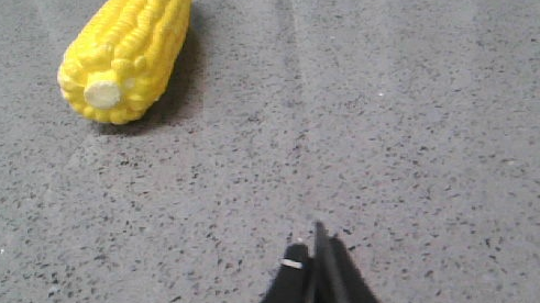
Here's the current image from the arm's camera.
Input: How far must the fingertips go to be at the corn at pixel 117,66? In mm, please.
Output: Approx. 174 millimetres
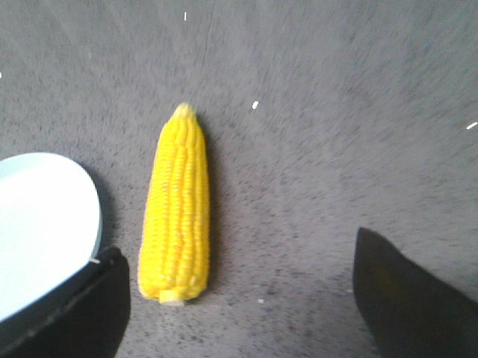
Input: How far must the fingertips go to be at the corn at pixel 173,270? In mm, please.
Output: Approx. 140 millimetres
